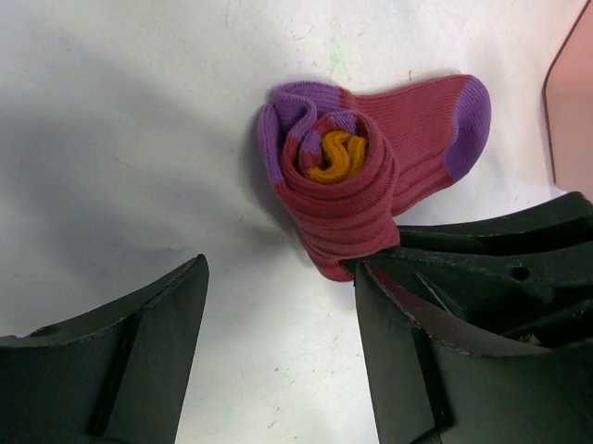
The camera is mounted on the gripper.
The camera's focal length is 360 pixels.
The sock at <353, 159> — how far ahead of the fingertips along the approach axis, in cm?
4.1 cm
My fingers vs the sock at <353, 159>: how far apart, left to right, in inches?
1.2 in right
